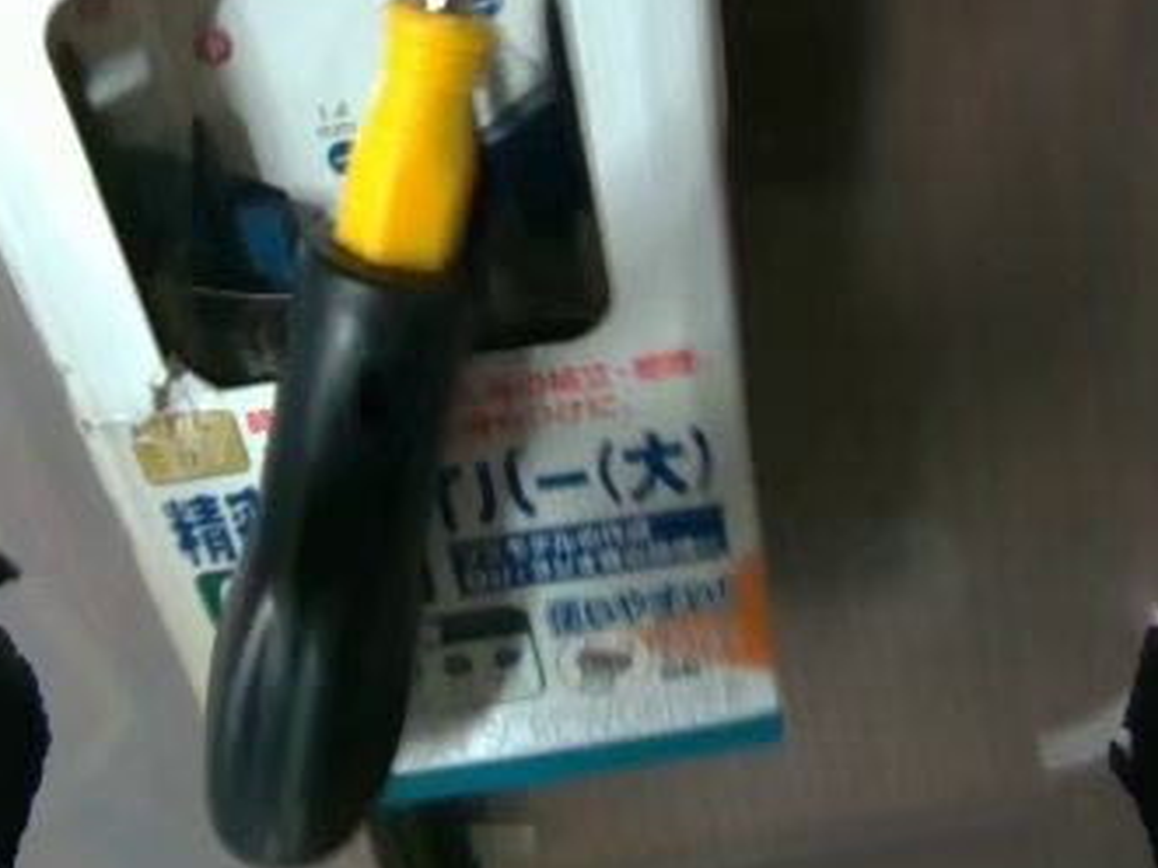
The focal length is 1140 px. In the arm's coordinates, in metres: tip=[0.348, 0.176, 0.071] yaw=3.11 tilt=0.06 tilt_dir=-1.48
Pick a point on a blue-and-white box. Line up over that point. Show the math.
Blue-and-white box: pixel (603, 428)
Going straight down, the gripper lands at: (577, 494)
Gap right in the image ≈ 0.003 m
Gap up in the image ≈ 0.009 m
Image right, in the arm's axes = (cos(yaw), sin(yaw)) = (cos(3.11), sin(3.11)) = (-1.000, 0.032)
Image up, in the arm's axes = (-sin(yaw), cos(yaw)) = (-0.032, -1.000)
Move = gap right × image right + gap up × image up = 0.003 × (-1.000, 0.032) + 0.009 × (-0.032, -1.000) = (-0.003, -0.009) m
Target = tip + move = (0.348, 0.176) + (-0.003, -0.009) = (0.345, 0.167) m
Distance to move = √((-0.003)² + (-0.009)²) = 0.009 m
Lined up to begin with (within 0.02 m)? 0.009 < 0.02, so yes
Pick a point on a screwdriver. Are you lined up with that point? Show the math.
Screwdriver: pixel (348, 484)
Going straight down, the gripper lands at: (577, 494)
Gap right in the image ≈ -0.022 m
Gap up in the image ≈ 0.009 m
Image right, in the arm's axes = (cos(yaw), sin(yaw)) = (cos(3.11), sin(3.11)) = (-1.000, 0.032)
Image up, in the arm's axes = (-sin(yaw), cos(yaw)) = (-0.032, -1.000)
Move = gap right × image right + gap up × image up = -0.022 × (-1.000, 0.032) + 0.009 × (-0.032, -1.000) = (0.022, -0.010) m
Target = tip + move = (0.348, 0.176) + (0.022, -0.010) = (0.370, 0.166) m
Distance to move = √(0.022² + (-0.010)²) = 0.024 m
Lined up (within 0.02 m)? 0.024 ≥ 0.02, so no
